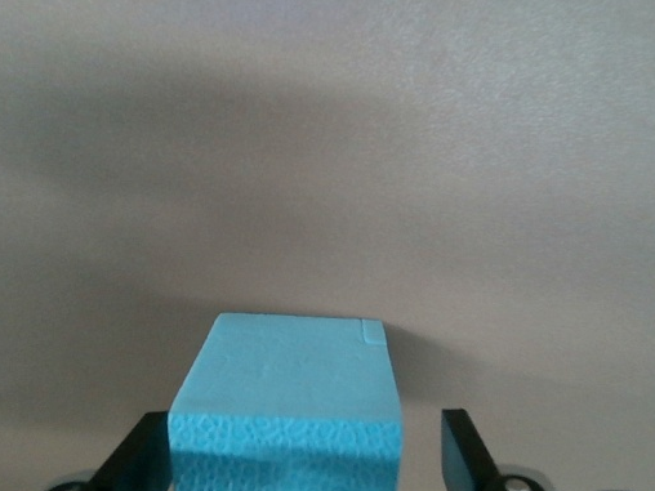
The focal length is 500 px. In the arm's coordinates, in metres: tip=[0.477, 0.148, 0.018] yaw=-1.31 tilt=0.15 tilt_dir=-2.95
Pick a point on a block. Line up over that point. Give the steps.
Block: pixel (286, 424)
Going straight down, the gripper lands at: (308, 420)
Gap right in the image: about -0.003 m
Gap up in the image: about 0.026 m
Image right, in the arm's axes = (cos(yaw), sin(yaw)) = (cos(-1.31), sin(-1.31)) = (0.258, -0.966)
Image up, in the arm's axes = (-sin(yaw), cos(yaw)) = (0.966, 0.258)
Move = gap right * image right + gap up * image up = -0.003 * (0.258, -0.966) + 0.026 * (0.966, 0.258) = (0.024, 0.010) m
New position = tip + move = (0.477, 0.148) + (0.024, 0.010) = (0.501, 0.158) m
Distance to move = sqrt(0.024^2 + 0.010^2) = 0.026 m
Lined up already (within 0.02 m)? 0.026 >= 0.02, so no
